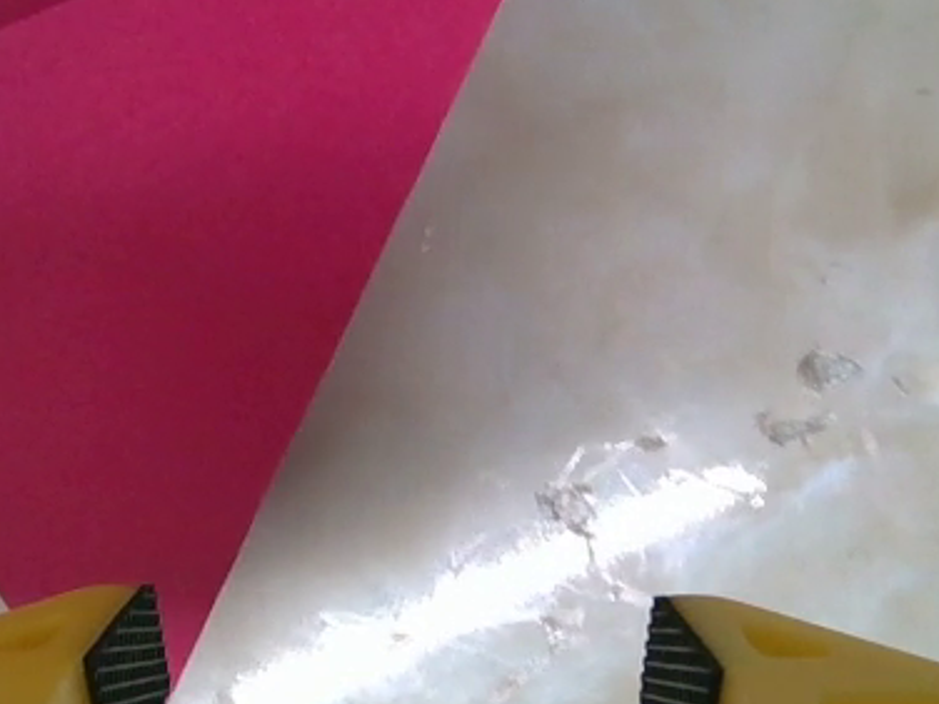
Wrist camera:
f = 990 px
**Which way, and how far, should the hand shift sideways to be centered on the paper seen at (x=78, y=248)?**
4.1 cm to the left

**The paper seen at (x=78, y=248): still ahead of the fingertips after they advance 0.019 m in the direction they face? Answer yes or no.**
yes

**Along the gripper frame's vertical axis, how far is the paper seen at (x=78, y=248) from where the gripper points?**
2.2 cm up

